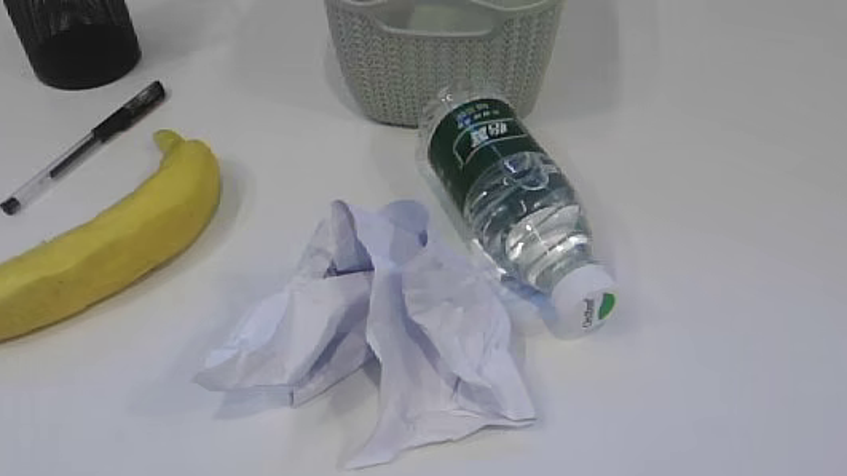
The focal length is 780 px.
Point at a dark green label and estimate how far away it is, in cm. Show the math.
Pixel: (484, 131)
Endpoints: (437, 174), (515, 116)
Span in the image = sqrt((515 - 437)^2 + (174 - 116)^2) = 97 px
Physical span: about 5.5 cm
Distance = focal length * physical span / span in the image = 780 * 5.5 / 97 = 44.2 cm
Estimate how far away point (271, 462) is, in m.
0.377
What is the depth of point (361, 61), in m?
0.499
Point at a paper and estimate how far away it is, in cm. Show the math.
Pixel: (380, 294)
Endpoints: (292, 279), (476, 430)
Span in the image = sqrt((476 - 292)^2 + (430 - 279)^2) = 238 px
Physical span: about 11.4 cm
Distance = focal length * physical span / span in the image = 780 * 11.4 / 238 = 37.4 cm
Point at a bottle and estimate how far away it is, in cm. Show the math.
Pixel: (519, 206)
Endpoints: (477, 239), (564, 176)
Span in the image = sqrt((564 - 477)^2 + (239 - 176)^2) = 107 px
Physical span: about 5.7 cm
Distance = focal length * physical span / span in the image = 780 * 5.7 / 107 = 41.6 cm
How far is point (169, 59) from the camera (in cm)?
59.8
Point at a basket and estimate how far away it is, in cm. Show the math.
Pixel: (402, 48)
Endpoints: (340, 63), (547, 63)
Span in the image = 547 - 340 = 207 px
Physical span: about 13.4 cm
Distance = focal length * physical span / span in the image = 780 * 13.4 / 207 = 50.5 cm
